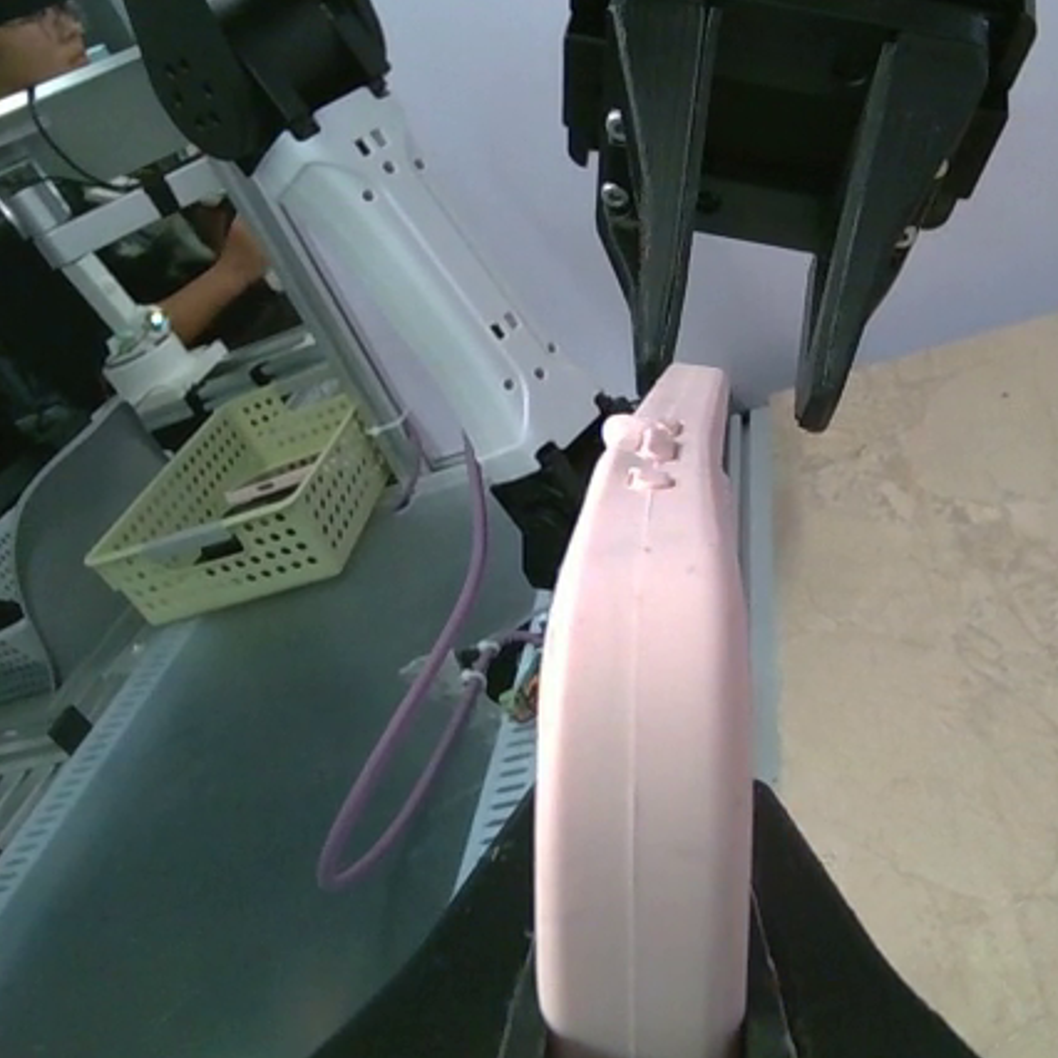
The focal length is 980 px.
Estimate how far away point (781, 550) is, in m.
0.618
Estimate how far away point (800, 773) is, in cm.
46.9
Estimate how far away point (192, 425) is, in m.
1.339
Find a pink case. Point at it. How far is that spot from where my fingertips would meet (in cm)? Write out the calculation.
Where the fingertips would meet: pixel (655, 837), depth ≈ 9.6 cm
Pink case: pixel (644, 709), depth ≈ 6.3 cm
Forward = object depth − fingertip depth = 6.3 − 9.6 = -3.3 cm
Right of the fingertips ≈ -0.1 cm
Down from the fingertips ≈ -2.0 cm
Distance = √(forward² + right² + down²) = √((-3.3)² + (-0.1)² + (-2.0)²) = 3.9 cm
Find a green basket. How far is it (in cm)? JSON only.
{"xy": [182, 560], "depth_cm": 79.6}
